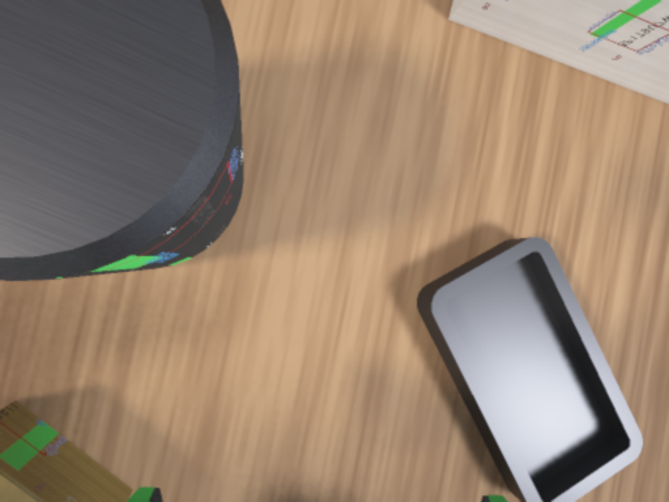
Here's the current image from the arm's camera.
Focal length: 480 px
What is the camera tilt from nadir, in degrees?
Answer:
10 deg.
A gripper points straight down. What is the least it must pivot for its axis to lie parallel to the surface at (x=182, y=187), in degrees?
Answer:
46 deg.
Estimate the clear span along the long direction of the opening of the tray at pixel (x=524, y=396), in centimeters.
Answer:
9.4 cm.
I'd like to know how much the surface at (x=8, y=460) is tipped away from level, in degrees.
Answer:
90 deg.
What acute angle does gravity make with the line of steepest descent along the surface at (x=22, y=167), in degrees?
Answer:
90 deg.
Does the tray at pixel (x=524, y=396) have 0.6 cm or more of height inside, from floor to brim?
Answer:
Yes.
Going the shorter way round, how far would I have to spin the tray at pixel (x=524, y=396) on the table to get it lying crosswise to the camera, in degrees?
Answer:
62 deg.
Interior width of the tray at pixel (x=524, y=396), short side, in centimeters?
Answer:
4.7 cm.
